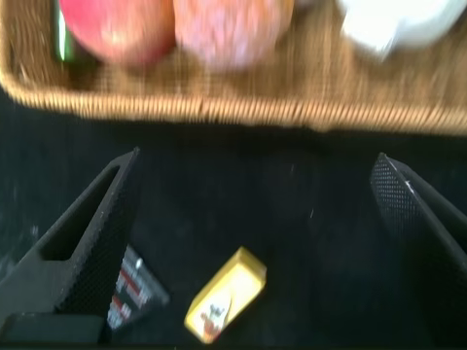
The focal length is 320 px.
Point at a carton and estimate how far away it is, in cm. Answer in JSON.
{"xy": [225, 294], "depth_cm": 22.9}
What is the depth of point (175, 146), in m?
0.258
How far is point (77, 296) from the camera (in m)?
0.072
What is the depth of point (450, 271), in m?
0.081
